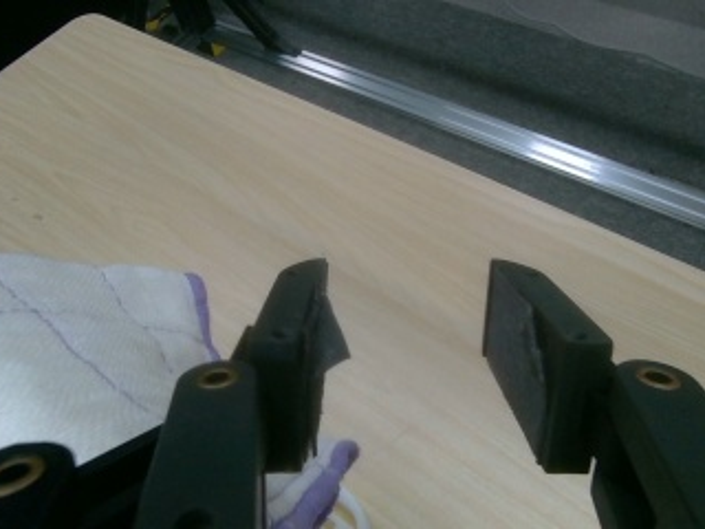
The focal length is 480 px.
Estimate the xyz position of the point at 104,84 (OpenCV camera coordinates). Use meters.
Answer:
(-0.234, -0.170, 0.456)

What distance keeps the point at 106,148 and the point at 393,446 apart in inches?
13.42

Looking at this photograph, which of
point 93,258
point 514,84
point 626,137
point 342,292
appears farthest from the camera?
point 514,84

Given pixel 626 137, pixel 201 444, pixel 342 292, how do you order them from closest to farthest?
pixel 201 444
pixel 342 292
pixel 626 137

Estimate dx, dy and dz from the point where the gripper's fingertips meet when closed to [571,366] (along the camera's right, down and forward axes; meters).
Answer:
(0.021, 0.008, -0.043)

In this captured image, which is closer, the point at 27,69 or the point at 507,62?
the point at 27,69

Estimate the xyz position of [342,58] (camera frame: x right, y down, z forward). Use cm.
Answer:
(-2.7, -58.2, 135.1)

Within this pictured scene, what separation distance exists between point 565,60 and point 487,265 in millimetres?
1161

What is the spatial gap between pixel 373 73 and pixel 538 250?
43.44 inches

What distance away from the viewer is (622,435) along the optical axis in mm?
63

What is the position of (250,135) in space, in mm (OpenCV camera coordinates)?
(-85, -108, 402)

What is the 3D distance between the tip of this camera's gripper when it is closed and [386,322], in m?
0.199

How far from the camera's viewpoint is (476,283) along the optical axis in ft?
1.028

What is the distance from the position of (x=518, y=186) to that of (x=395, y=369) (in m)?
0.896

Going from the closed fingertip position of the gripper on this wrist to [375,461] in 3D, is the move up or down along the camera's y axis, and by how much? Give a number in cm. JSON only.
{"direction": "down", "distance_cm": 10.5}

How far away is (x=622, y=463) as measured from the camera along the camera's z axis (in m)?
0.065

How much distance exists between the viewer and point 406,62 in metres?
1.307

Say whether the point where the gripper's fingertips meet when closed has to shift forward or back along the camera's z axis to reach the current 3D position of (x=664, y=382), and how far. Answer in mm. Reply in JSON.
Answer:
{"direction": "back", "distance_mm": 47}

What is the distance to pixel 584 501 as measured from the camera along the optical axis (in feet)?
0.807

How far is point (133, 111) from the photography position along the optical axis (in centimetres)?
43.3

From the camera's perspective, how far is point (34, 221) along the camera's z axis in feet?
1.257

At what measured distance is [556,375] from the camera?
7.1 centimetres

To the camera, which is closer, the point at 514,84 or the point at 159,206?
the point at 159,206

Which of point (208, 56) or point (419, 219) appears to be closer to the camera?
point (419, 219)

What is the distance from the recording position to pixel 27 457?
0.058 meters

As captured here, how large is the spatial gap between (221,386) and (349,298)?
0.252 meters

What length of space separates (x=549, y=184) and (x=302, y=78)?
2.351 ft
